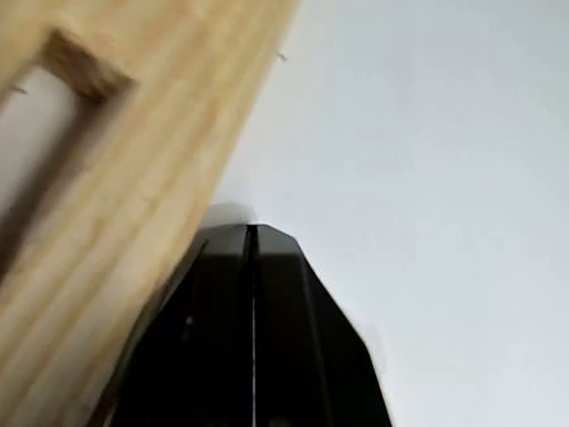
The spot at (x=207, y=203) nearer to the lens than the spot at (x=3, y=348)? Yes or no?

no

Say whether the spot at (x=48, y=66) is located less than 2 inches from the camera that shot this. Yes or no?

no

How far off is the spot at (x=46, y=81) from whoever took this picture?

3.0 inches

I want to know how far the spot at (x=179, y=3) is from the camera.

3.3 inches

